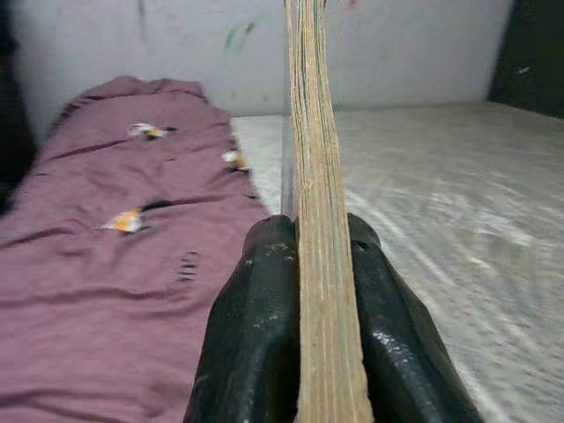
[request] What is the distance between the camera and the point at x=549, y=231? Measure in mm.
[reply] 616 millimetres
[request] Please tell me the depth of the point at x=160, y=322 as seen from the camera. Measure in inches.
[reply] 15.6 inches
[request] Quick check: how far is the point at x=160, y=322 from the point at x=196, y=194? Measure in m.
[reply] 0.324 metres
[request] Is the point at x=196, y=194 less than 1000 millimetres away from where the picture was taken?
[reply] yes
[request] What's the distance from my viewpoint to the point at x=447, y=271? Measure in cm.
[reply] 51.4 centimetres
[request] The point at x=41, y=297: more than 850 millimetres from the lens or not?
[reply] no
